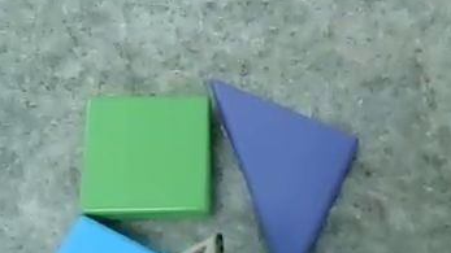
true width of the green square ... 4 centimetres
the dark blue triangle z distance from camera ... 16 centimetres
